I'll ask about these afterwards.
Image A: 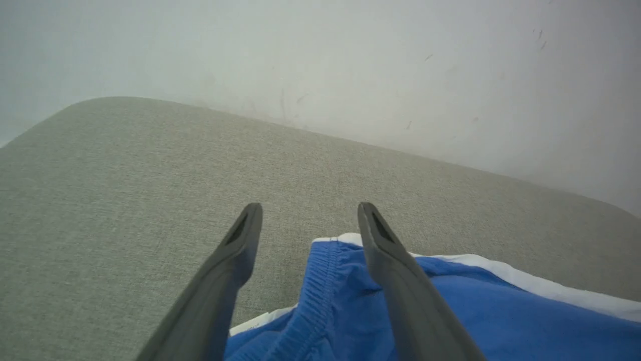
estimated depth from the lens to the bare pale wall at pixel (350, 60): 435mm
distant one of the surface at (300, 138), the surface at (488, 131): the surface at (488, 131)
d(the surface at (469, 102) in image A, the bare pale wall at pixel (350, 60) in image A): 249mm
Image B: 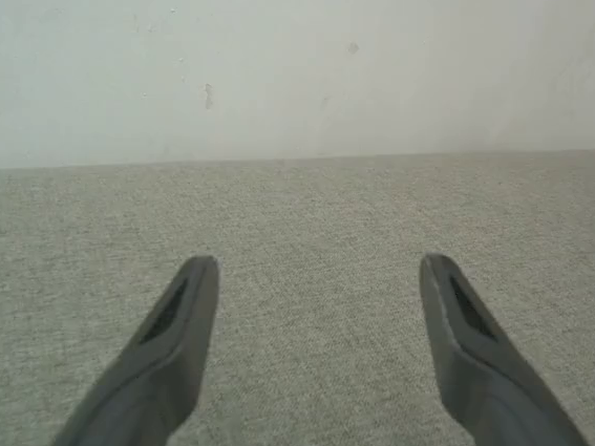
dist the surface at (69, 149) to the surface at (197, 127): 99mm
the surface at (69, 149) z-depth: 406mm
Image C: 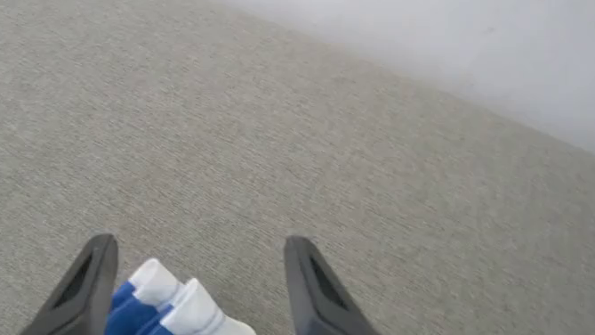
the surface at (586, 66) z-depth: 437mm
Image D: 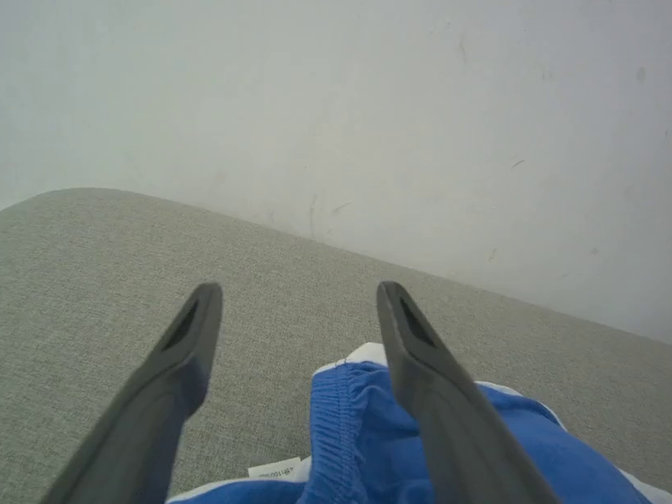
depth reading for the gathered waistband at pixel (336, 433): 161mm
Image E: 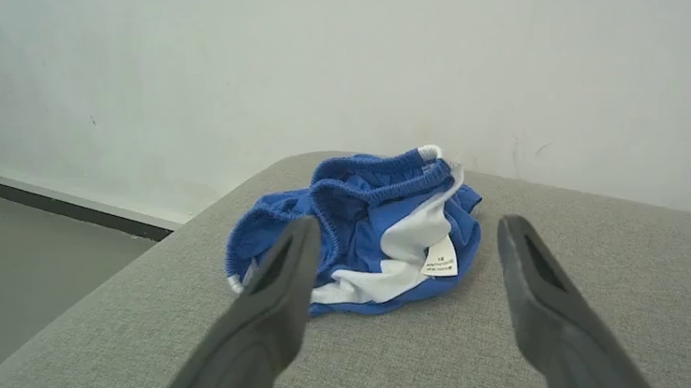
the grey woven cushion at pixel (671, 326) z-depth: 284mm
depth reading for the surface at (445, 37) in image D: 451mm
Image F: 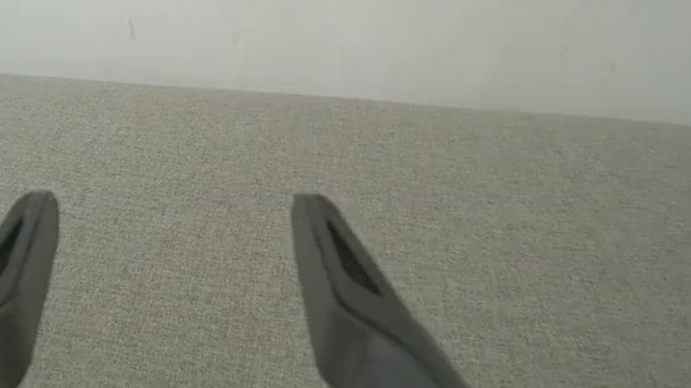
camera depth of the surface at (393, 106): 477mm
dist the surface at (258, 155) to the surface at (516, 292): 160mm
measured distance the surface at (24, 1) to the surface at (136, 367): 464mm
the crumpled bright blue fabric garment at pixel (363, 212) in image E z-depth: 332mm
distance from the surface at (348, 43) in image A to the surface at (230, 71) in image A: 224mm
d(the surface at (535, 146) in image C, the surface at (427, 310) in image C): 175mm
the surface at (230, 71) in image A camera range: 460mm
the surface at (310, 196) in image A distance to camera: 259mm
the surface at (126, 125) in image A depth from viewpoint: 303mm
